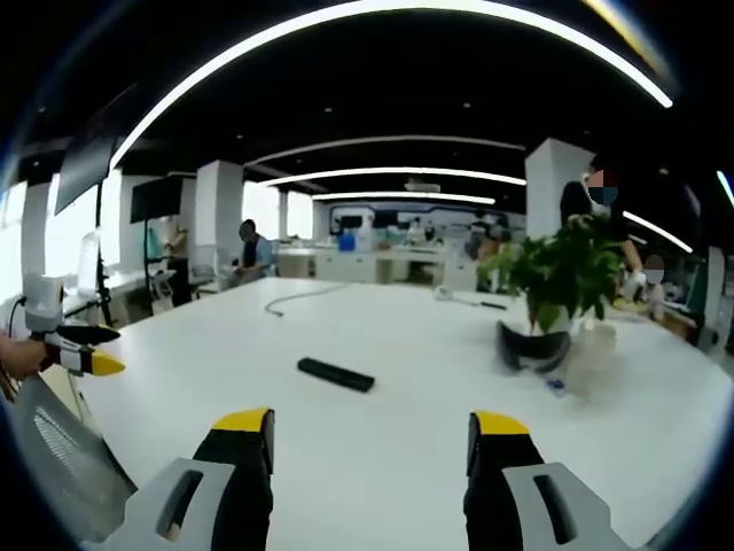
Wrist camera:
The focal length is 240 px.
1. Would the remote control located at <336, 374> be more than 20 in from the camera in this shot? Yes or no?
no
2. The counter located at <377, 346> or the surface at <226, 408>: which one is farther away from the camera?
the counter located at <377, 346>
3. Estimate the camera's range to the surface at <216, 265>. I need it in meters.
approx. 2.803 m
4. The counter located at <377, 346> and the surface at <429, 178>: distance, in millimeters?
approx. 4733 mm
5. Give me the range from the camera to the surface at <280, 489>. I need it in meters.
approx. 0.185 m
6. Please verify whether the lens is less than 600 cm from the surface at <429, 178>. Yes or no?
yes
